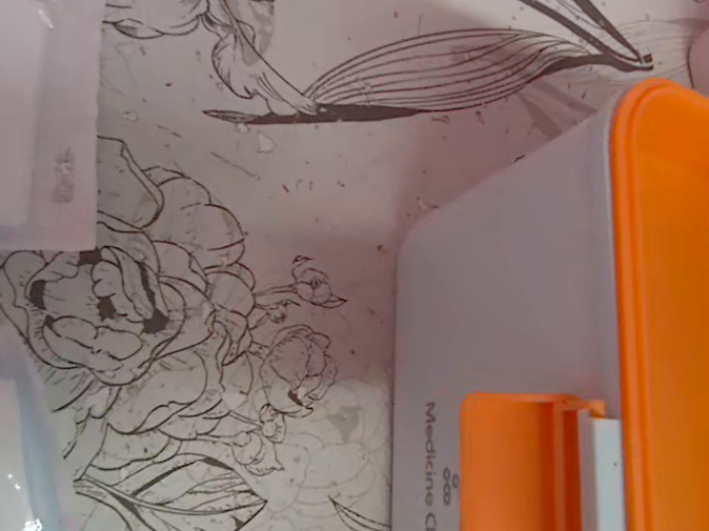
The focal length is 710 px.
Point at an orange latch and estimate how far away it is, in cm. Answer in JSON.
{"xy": [523, 431], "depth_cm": 17.8}
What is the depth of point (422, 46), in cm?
32.3
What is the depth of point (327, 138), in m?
0.287
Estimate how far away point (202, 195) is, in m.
0.255
